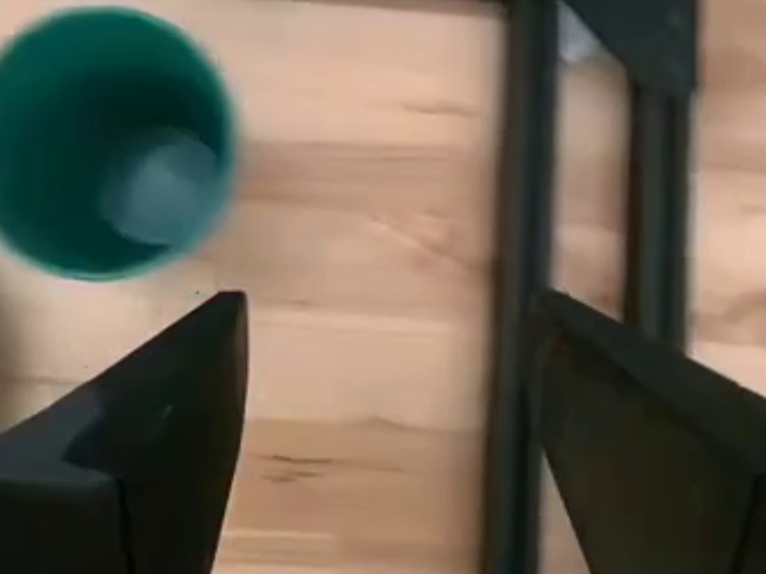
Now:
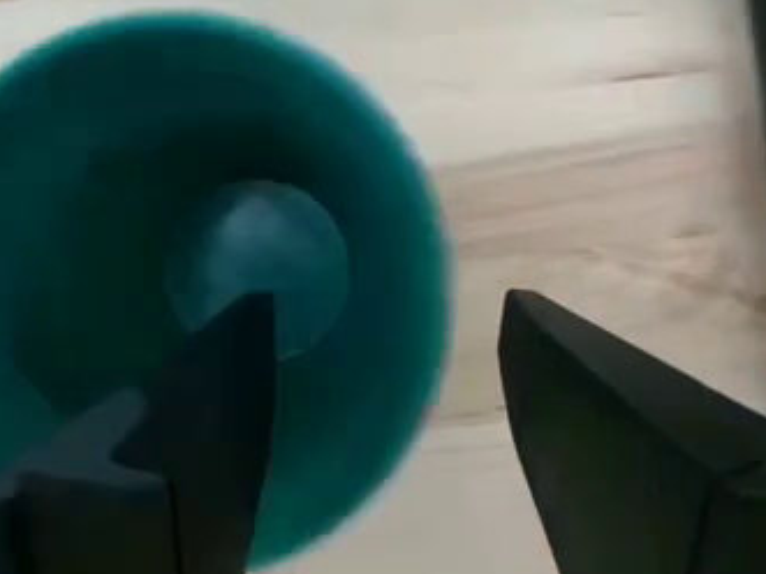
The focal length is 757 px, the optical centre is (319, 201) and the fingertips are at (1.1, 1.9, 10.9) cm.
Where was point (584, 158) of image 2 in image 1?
[383, 154]
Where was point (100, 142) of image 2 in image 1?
[76, 87]
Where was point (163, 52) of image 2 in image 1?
[124, 36]
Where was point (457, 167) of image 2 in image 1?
[306, 145]
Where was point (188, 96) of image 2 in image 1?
[132, 59]
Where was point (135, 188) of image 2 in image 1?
[90, 111]
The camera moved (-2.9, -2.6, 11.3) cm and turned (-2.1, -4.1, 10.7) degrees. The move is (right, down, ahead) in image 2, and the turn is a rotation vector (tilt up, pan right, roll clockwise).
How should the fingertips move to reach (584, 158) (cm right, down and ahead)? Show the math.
In image 1: (383, 154)
Lens distortion: small
Without the rotation = (383, 154) rotated by (2.1, 4.1, -10.7) degrees = (425, 109)
Shift in x = 425 - 584 = -159 px
Pixels from centre = 425 - 319 = 106 px
Depth = (focal length · move right - pixels from centre · move ahead) / shift = (757 · (-2.9) - 106 · 11.3) / (-159) = (-2195.3 - 1197.8) / (-159) = -3393.1 / (-159) = 21.3 cm
Right of the camera = (x - centre x) · depth / focal length = (584 - 319) · 21.3 / 757 = 7.5 cm
Down from the camera = (y - centre y) · depth / focal length = (158 - 201) · 21.3 / 757 = -1.2 cm
From the fingertips = (right, down, depth) - fingertips = (7.5, -1.2, 21.3) - (1.1, 1.9, 10.9) = (6.4, -3.1, 10.4) cm
Between the fingers? no
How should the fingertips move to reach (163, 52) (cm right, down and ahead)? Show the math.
In image 1: (124, 36)
Lens distortion: small, but the parallax is too slight for a reliable depth
Depth by eye ≈ 12.1 cm
Right of the camera = (x - centre x) · depth / focal length = (163 - 319) · 12.1 / 757 = -2.5 cm
Down from the camera = (y - centre y) · depth / focal length = (52 - 201) · 12.1 / 757 = -2.4 cm
From the fingertips = (right, down, depth) - fingertips = (-2.5, -2.4, 12.1) - (1.1, 1.9, 10.9) = (-3.6, -4.3, 1.2) cm
Between the fingers? no
